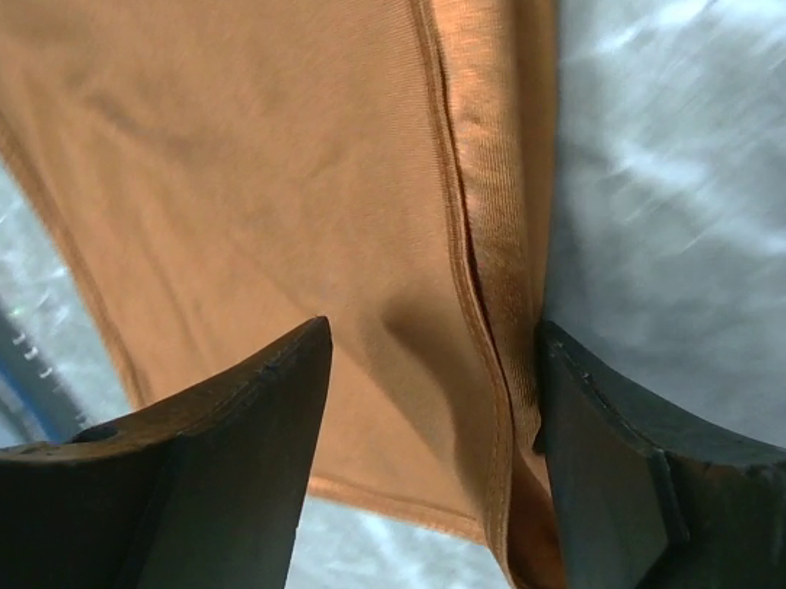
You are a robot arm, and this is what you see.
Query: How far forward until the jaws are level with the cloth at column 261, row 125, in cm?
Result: 5.3
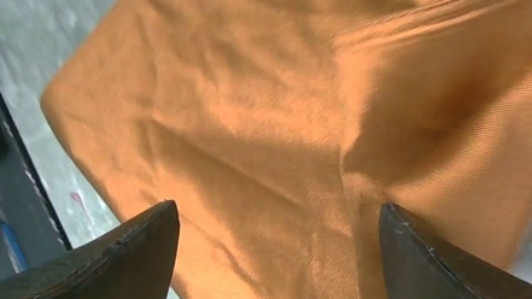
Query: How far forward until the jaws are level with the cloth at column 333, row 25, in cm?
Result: 7.8
